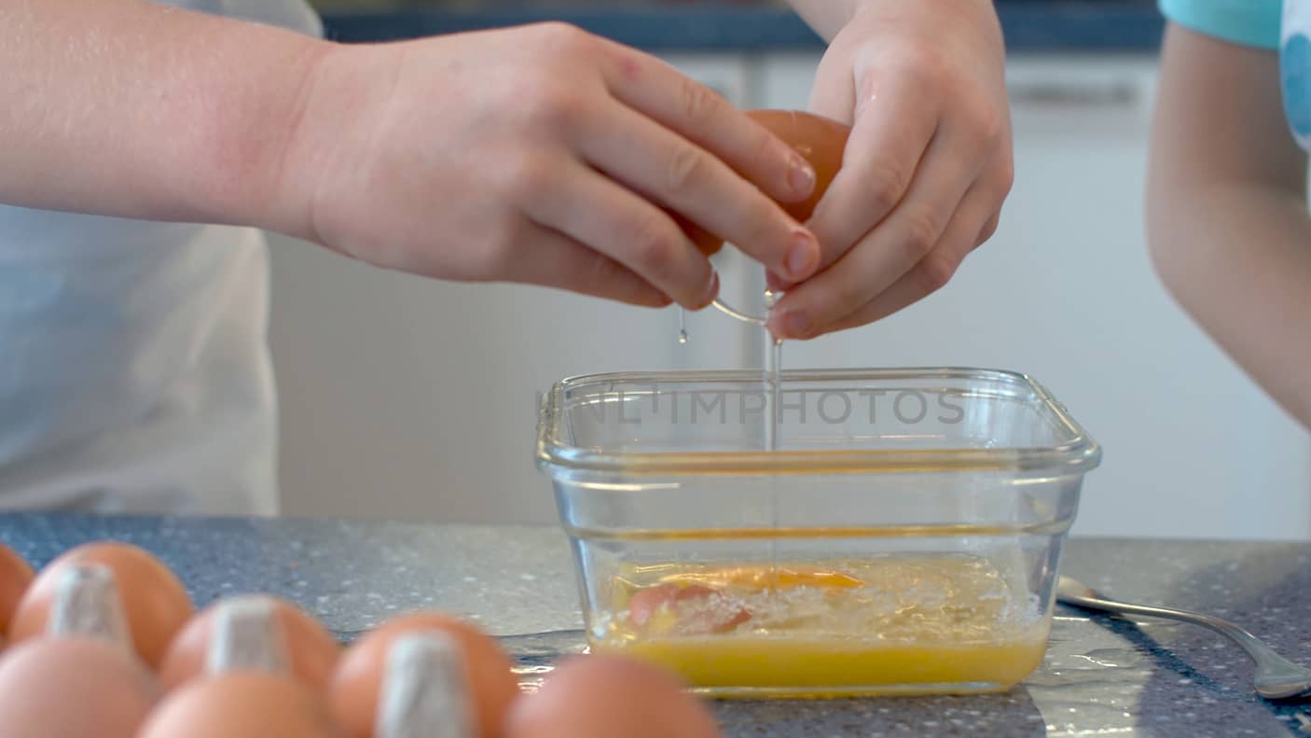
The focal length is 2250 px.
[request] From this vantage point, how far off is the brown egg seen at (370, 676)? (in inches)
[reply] Maybe 20.4 in.
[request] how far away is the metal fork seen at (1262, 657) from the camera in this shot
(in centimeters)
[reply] The camera is 69.3 cm from the metal fork seen at (1262, 657).
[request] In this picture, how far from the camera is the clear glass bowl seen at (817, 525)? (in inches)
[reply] Roughly 26.4 in.
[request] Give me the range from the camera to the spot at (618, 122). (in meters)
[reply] Looks like 0.611 m.
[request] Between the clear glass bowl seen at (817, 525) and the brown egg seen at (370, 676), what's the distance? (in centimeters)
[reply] Roughly 18.8 cm.
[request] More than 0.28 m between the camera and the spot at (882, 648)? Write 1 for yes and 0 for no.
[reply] 1
